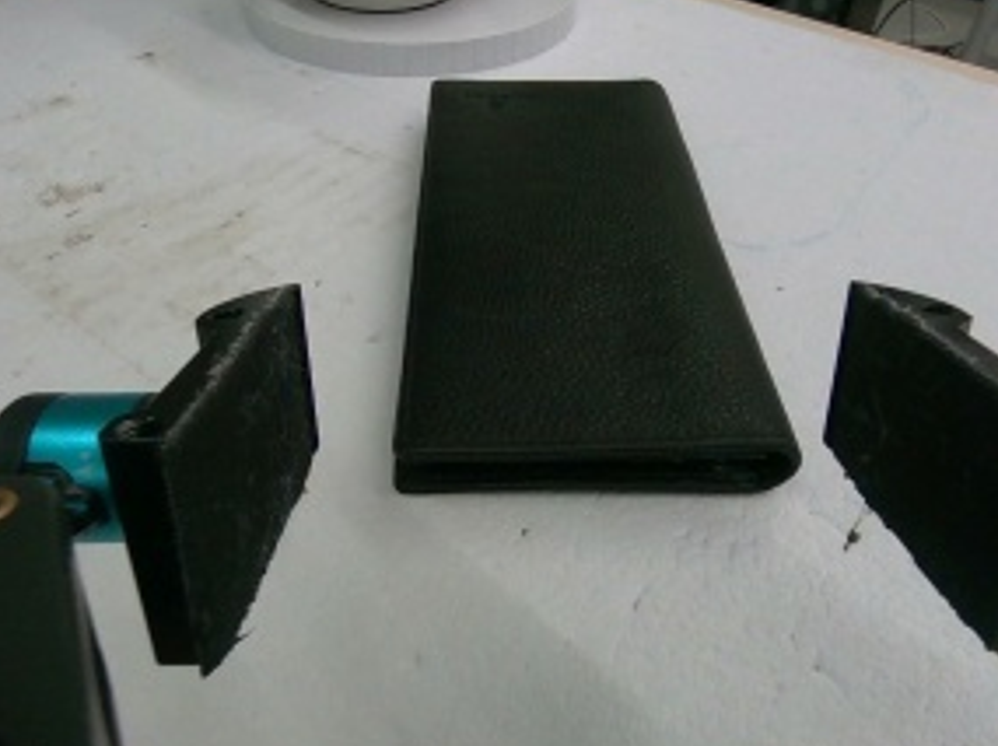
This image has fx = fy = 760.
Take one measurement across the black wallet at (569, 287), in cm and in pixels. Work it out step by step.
Physical size ≈ 8.9 cm
Edge pixels: (411, 287), (733, 287)
Size in pixels = 733 - 411 = 322 px
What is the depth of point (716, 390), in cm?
18.3
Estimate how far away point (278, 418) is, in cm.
10.1
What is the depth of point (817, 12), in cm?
156.4
